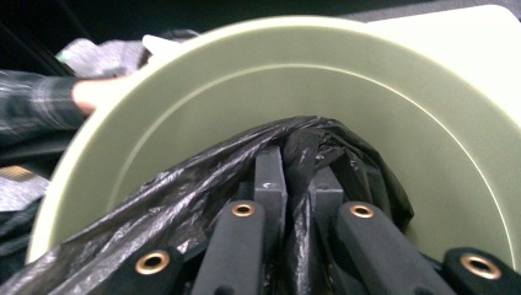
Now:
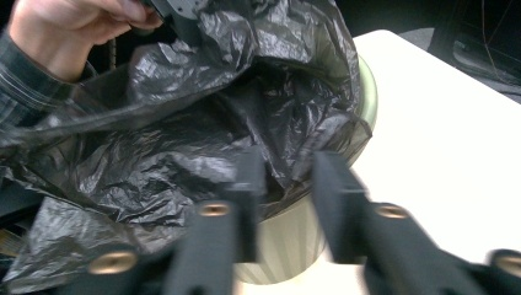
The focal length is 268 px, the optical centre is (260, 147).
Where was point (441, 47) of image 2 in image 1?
out of view
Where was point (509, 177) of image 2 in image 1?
out of view
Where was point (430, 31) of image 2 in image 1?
out of view
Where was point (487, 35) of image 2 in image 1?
out of view
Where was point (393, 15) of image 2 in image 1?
out of view
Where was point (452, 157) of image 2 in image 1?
out of view
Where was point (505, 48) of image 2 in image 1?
out of view
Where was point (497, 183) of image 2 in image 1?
out of view
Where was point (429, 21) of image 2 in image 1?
out of view
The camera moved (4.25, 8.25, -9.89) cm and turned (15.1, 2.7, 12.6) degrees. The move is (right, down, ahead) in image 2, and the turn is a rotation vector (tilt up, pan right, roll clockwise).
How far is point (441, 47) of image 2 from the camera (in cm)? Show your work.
In image 1: out of view, so can't triangulate
Depth by eye: about 143.2 cm
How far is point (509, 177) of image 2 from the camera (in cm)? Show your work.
In image 1: out of view, so can't triangulate
Depth by eye: about 32.4 cm
